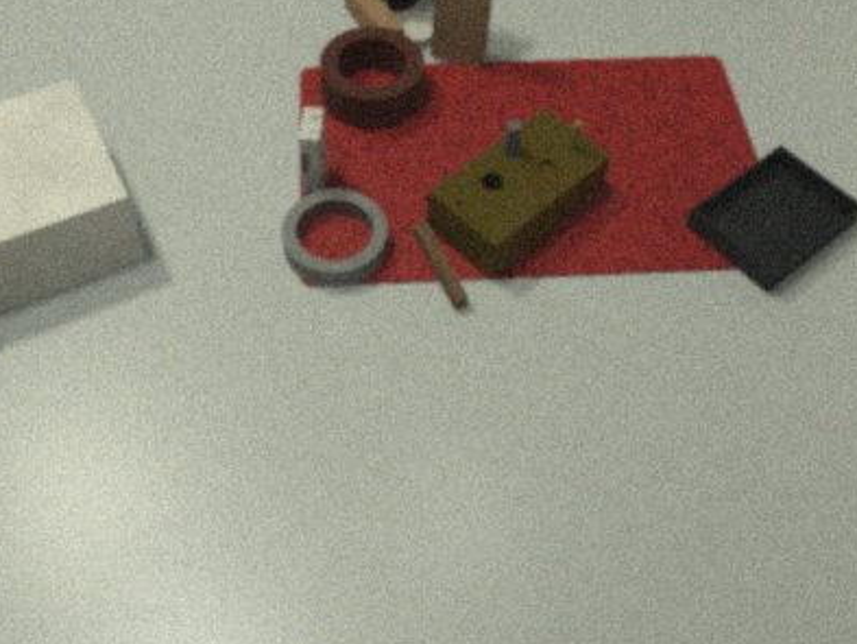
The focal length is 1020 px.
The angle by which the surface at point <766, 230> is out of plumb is 90°.
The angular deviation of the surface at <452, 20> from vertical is 0°.
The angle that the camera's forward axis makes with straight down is 33°.
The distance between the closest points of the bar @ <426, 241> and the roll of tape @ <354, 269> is 3 cm.
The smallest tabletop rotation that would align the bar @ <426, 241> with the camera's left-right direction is 66°.
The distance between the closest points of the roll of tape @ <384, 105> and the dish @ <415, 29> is 3 cm.
